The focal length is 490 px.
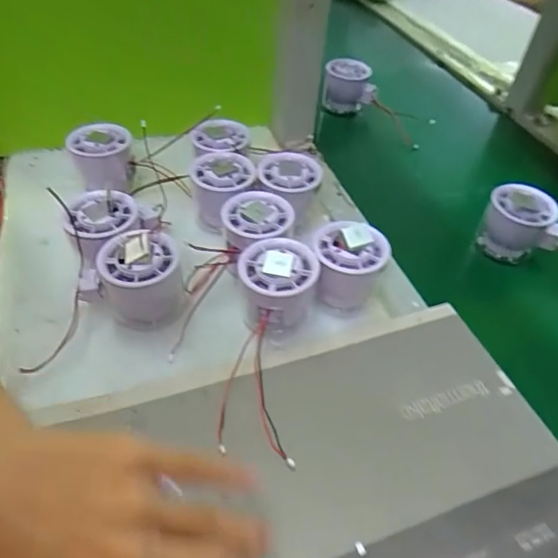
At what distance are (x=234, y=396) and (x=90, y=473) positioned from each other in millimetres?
156

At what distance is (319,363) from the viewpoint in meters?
0.356

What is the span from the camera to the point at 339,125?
2.310 ft

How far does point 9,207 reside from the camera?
0.479m

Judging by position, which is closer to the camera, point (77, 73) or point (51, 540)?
point (51, 540)

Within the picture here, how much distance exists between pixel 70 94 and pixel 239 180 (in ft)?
0.522

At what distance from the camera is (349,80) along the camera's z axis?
648 mm

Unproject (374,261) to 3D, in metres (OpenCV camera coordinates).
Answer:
(0.071, -0.013, 0.362)

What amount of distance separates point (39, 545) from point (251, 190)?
305mm

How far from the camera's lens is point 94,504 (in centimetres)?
17.8

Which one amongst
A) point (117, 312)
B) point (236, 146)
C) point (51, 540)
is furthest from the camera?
point (236, 146)

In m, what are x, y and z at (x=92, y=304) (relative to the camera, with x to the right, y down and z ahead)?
(-0.143, 0.020, 0.374)

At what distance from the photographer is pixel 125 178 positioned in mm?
475

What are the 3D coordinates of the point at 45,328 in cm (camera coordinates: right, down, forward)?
(-17.8, 3.8, 37.3)

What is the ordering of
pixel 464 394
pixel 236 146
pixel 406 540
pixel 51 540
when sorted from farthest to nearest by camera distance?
pixel 236 146 → pixel 464 394 → pixel 406 540 → pixel 51 540

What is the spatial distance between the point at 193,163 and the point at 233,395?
0.731 feet

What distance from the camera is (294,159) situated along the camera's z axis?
453mm

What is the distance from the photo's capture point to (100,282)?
0.366 meters

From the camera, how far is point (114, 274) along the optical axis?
1.126 ft

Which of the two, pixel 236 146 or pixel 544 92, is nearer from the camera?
pixel 236 146

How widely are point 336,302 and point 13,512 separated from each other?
10.46 inches

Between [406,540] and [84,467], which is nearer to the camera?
[84,467]

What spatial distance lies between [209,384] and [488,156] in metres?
0.637
